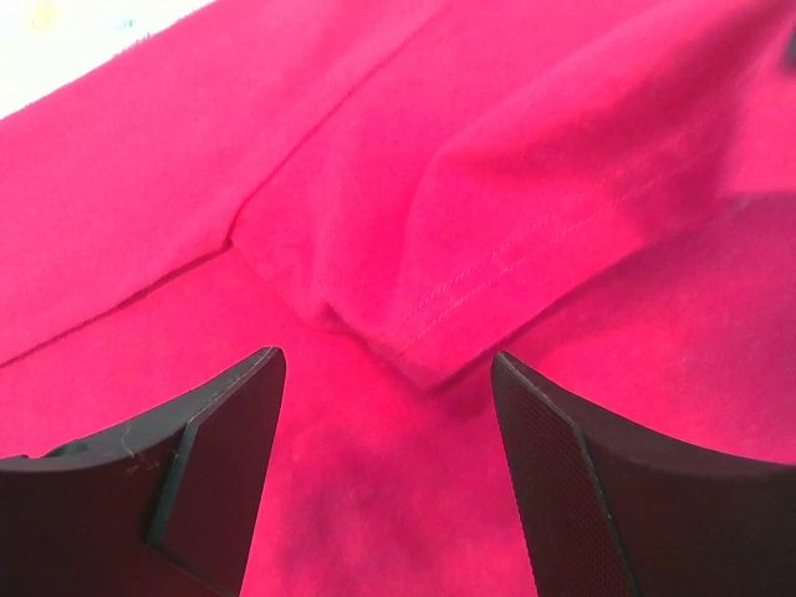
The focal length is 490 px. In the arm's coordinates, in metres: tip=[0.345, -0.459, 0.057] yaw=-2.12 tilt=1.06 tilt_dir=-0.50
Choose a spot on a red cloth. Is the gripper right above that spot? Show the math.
Red cloth: at (391, 192)
Where the gripper would land: (386, 363)
Gap right in the picture ~ 0.000 m
Gap up in the picture ~ 0.065 m
Picture right, in the arm's axes = (cos(yaw), sin(yaw)) = (cos(-2.12), sin(-2.12)) = (-0.522, -0.853)
Picture up, in the arm's axes = (-sin(yaw), cos(yaw)) = (0.853, -0.522)
Move = gap right * picture right + gap up * picture up = 0.000 * (-0.522, -0.853) + 0.065 * (0.853, -0.522) = (0.055, -0.034) m
Target = tip + move = (0.345, -0.459) + (0.055, -0.034) = (0.400, -0.493) m
Length of the move = sqrt(0.055**2 + (-0.034)**2) = 0.065 m
Lined up (within 0.02 m)? 0.065 >= 0.02, so no
